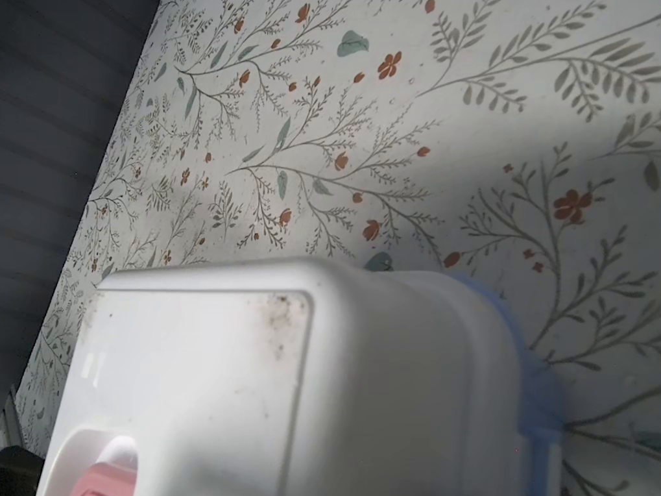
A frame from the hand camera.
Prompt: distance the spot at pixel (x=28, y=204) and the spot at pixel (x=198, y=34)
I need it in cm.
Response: ~35.9 cm

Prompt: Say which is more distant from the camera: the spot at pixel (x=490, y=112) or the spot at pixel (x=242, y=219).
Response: the spot at pixel (x=242, y=219)

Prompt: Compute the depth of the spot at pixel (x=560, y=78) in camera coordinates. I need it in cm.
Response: ~20.6 cm

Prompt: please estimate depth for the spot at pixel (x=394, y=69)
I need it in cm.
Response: ~27.7 cm

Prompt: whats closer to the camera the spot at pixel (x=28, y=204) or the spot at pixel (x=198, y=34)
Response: the spot at pixel (x=198, y=34)

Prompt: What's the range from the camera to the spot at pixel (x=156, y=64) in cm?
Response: ~57.7 cm

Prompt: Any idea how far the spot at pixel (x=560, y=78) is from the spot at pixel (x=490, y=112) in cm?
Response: ~3.0 cm

